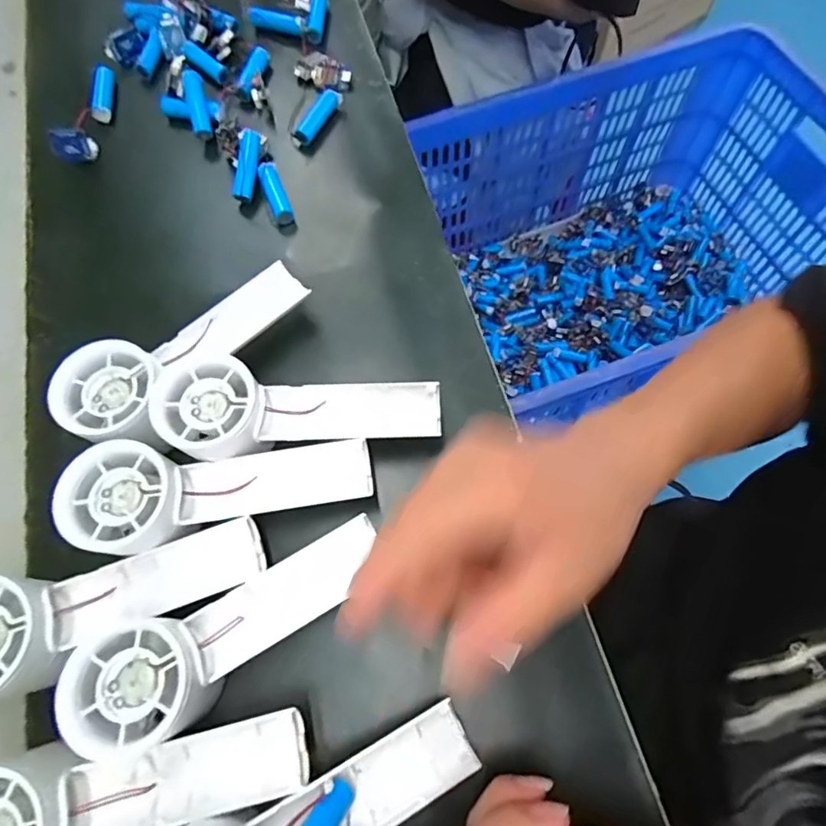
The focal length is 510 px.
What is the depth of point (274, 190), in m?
0.381
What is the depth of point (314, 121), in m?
0.404
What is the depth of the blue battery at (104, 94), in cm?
43.1
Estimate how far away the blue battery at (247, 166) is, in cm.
38.4
